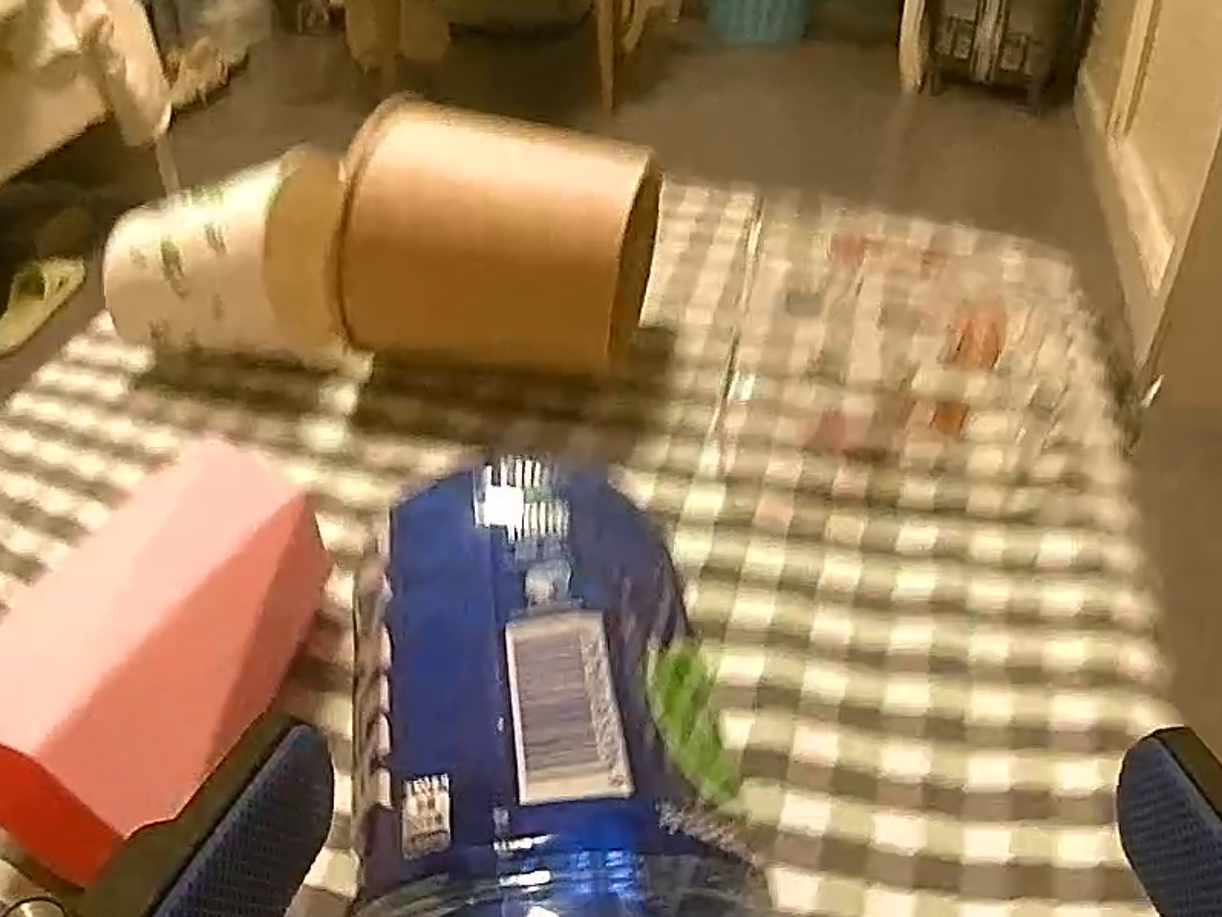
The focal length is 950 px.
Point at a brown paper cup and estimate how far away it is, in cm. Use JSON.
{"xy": [487, 244], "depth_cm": 26.0}
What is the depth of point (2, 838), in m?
0.160
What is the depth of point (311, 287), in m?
0.273
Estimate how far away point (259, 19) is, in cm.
225.2
